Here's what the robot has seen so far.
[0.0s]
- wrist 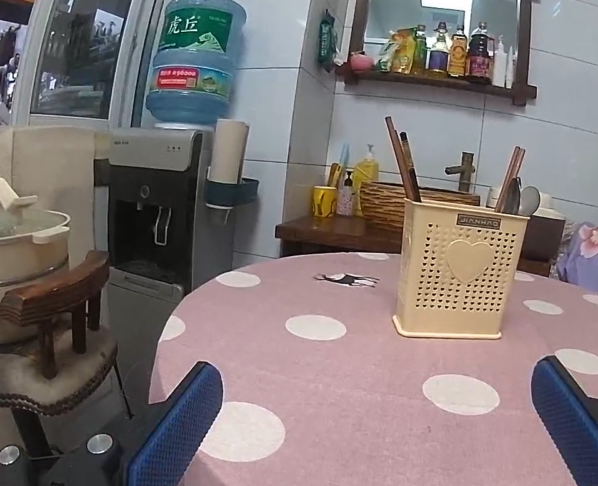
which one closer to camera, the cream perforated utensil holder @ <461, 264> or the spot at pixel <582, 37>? the cream perforated utensil holder @ <461, 264>
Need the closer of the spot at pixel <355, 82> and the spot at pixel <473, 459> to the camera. the spot at pixel <473, 459>
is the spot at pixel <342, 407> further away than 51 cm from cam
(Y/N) N
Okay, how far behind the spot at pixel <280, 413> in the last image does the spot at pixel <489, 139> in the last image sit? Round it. roughly 103 cm
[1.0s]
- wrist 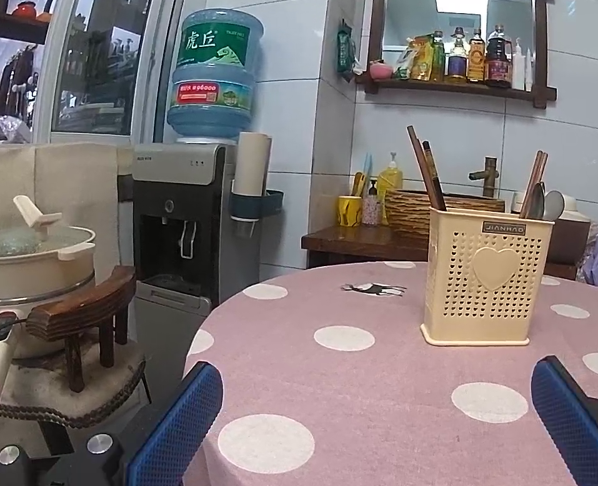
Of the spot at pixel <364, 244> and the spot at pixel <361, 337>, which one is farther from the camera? the spot at pixel <364, 244>
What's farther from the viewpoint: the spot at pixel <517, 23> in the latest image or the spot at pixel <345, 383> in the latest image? the spot at pixel <517, 23> in the latest image
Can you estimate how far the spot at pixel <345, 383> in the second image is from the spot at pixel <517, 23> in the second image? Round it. roughly 155 cm
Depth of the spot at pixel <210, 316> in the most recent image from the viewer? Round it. roughly 49 cm
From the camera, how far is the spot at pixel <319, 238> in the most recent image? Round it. roughly 112 cm
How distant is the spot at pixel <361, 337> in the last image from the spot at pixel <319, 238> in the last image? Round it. roughly 69 cm
